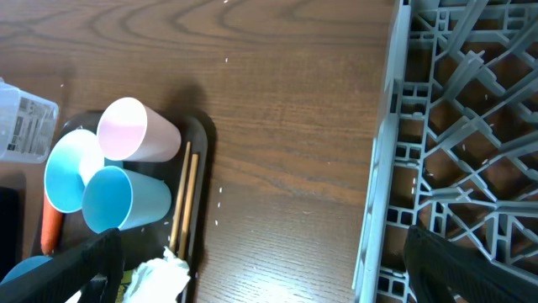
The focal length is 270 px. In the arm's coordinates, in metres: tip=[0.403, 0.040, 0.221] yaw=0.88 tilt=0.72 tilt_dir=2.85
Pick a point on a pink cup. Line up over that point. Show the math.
Pink cup: pixel (129, 146)
Where the gripper would land: (333, 225)
Offset right in the image: about -0.233 m
Offset up in the image: about 0.092 m
Image right, in the arm's axes = (cos(yaw), sin(yaw)) = (cos(0.88), sin(0.88)) = (0.637, 0.771)
Image up, in the arm's axes = (-sin(yaw), cos(yaw)) = (-0.771, 0.637)
Move = offset right * image right + offset up * image up = -0.233 * (0.637, 0.771) + 0.092 * (-0.771, 0.637) = (-0.219, -0.121) m
Target = tip + move = (0.403, 0.040) + (-0.219, -0.121) = (0.184, -0.081) m
Length of the move = sqrt((-0.219)^2 + (-0.121)^2) = 0.250 m
Lined up to begin with (within 0.02 m)? 0.250 >= 0.02, so no
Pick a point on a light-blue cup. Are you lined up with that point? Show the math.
Light-blue cup: pixel (143, 198)
Where the gripper would land: (333, 225)
Offset right in the image: about -0.210 m
Offset up in the image: about 0.029 m
Image right, in the arm's axes = (cos(yaw), sin(yaw)) = (cos(0.88), sin(0.88)) = (0.637, 0.771)
Image up, in the arm's axes = (-sin(yaw), cos(yaw)) = (-0.771, 0.637)
Move = offset right * image right + offset up * image up = -0.210 * (0.637, 0.771) + 0.029 * (-0.771, 0.637) = (-0.156, -0.143) m
Target = tip + move = (0.403, 0.040) + (-0.156, -0.143) = (0.247, -0.103) m
Length of the move = sqrt((-0.156)^2 + (-0.143)^2) = 0.212 m
Lined up (within 0.02 m)? 0.212 >= 0.02, so no
